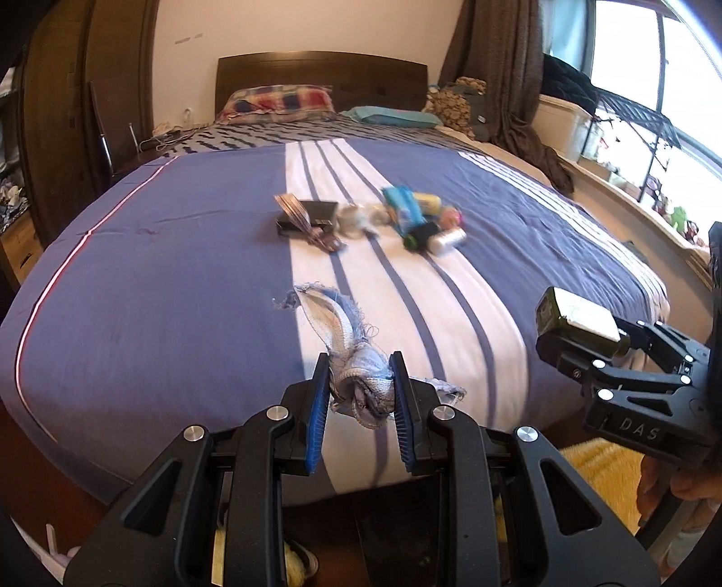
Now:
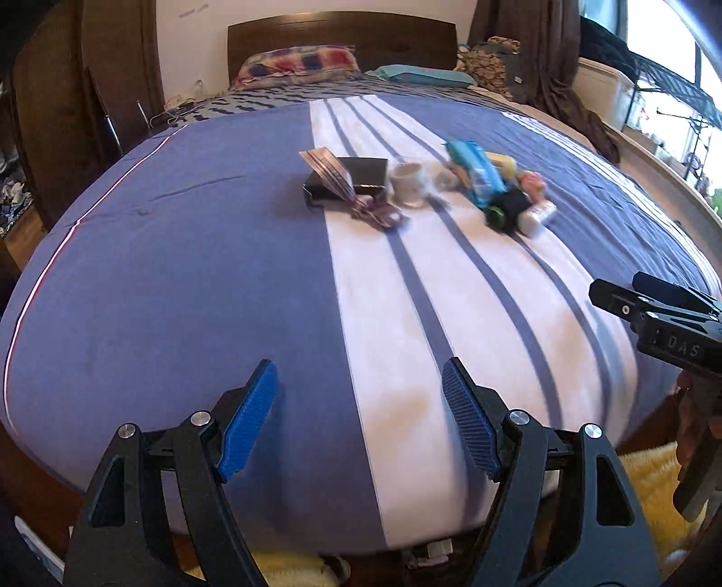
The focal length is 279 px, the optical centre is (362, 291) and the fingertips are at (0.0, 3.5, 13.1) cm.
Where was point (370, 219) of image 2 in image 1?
[320, 245]
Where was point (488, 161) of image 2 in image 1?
[414, 201]
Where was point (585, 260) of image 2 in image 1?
[487, 273]
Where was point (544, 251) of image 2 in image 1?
[448, 266]
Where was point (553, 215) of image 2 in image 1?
[462, 239]
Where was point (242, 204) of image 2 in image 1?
[229, 233]
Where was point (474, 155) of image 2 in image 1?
[402, 198]
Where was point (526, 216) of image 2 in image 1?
[434, 240]
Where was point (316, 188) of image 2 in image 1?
[285, 223]
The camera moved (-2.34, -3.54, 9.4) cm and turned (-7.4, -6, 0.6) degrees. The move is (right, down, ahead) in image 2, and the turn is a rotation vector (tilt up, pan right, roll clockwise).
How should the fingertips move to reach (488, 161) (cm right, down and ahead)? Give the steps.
Match in image 1: (414, 201)
Lens distortion: too large to triangulate
Depth ≈ 24.6 cm
Right of the camera ≈ 13.1 cm
Down from the camera ≈ -13.5 cm
Offset = (right, down, depth) - fingertips = (13.1, -13.5, 24.6) - (0.0, 3.5, 13.1) = (13.1, -17.0, 11.5) cm
Would closing now pinch that exact spot? no
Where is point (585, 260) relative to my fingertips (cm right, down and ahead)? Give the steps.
Match in image 1: (487, 273)
Lens distortion: too large to triangulate
Depth ≈ 18.9 cm
Right of the camera ≈ 20.0 cm
Down from the camera ≈ -2.8 cm
Offset = (right, down, depth) - fingertips = (20.0, -2.8, 18.9) - (0.0, 3.5, 13.1) = (20.0, -6.3, 5.8) cm
Would closing now pinch that exact spot? no
